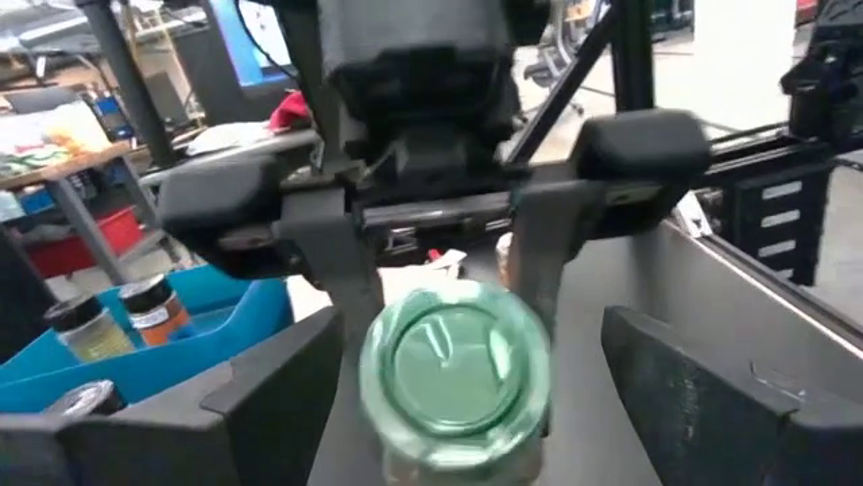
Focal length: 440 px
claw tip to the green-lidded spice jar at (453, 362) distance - 16 mm
